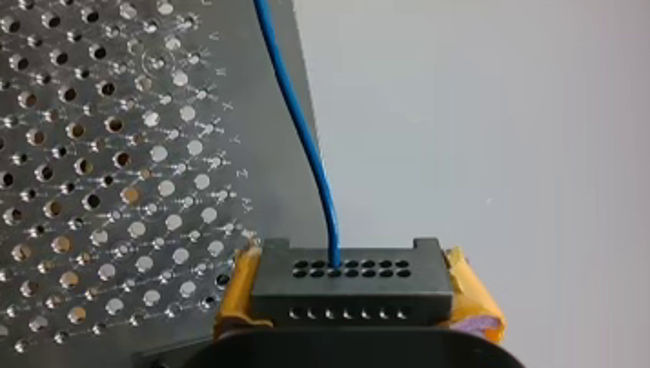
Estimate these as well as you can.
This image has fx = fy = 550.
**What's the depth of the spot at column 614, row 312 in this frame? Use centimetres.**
The spot at column 614, row 312 sits about 41.1 centimetres away.

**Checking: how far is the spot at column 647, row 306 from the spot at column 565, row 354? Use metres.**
About 0.078 metres, straight-line.

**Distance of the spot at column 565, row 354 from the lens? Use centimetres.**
Roughly 40.5 centimetres from the viewpoint.

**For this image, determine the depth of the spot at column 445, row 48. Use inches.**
It's about 14.3 inches away.

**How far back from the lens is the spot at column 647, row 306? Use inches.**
It's 16.4 inches away.

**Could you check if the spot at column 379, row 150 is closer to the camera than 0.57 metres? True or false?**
True

